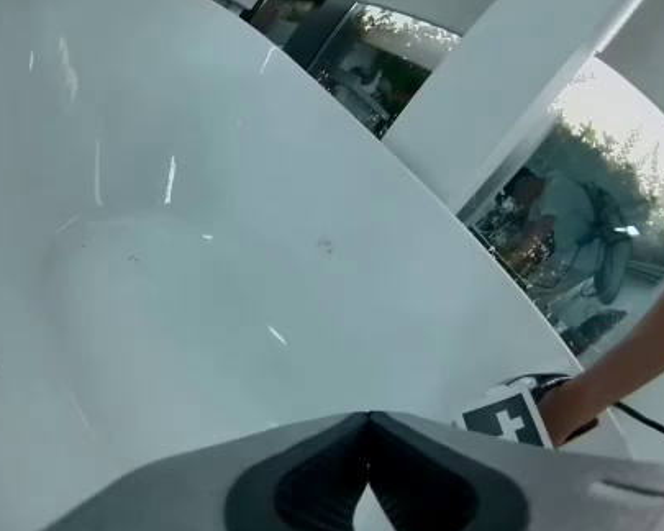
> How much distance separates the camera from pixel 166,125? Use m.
Around 0.548 m.
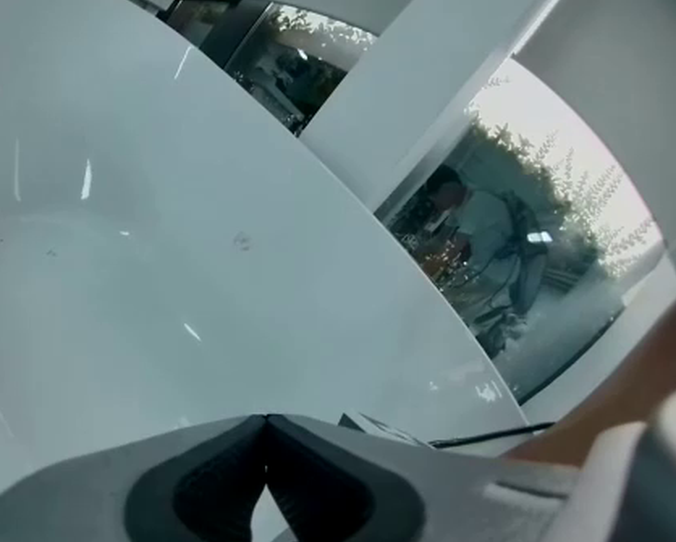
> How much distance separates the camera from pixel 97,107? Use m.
Around 0.360 m.
